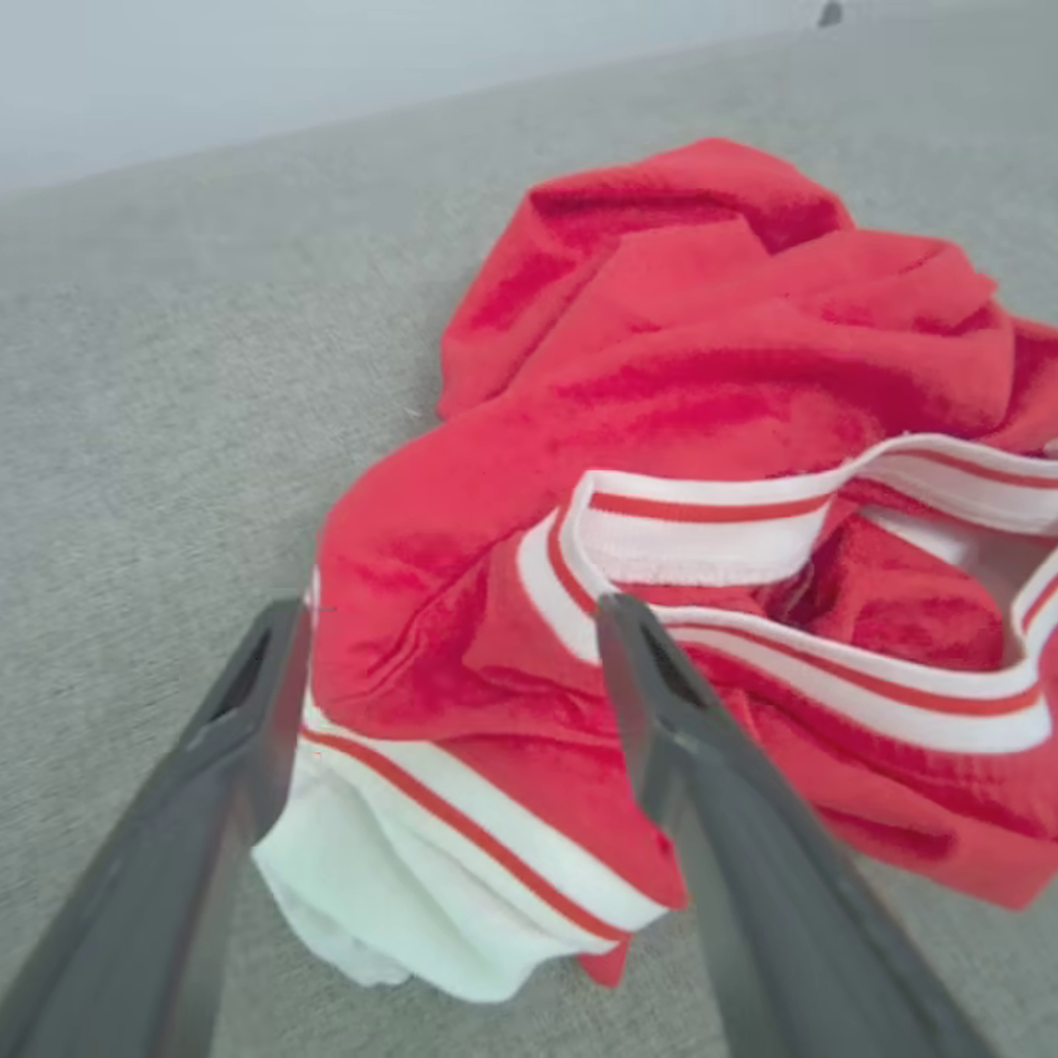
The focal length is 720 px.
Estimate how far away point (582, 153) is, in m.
0.309
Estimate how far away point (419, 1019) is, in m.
0.155
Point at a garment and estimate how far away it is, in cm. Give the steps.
Pixel: (770, 369)
Edges: (456, 992), (993, 282)
Apparent size = √((993 − 456)² + (992 − 282)²) = 890 px
Real size ≈ 20.5 cm
Distance from the camera = focal length × real size ÷ apparent size = 720 × 20.5 ÷ 890 = 16.6 cm
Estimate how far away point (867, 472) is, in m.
0.168
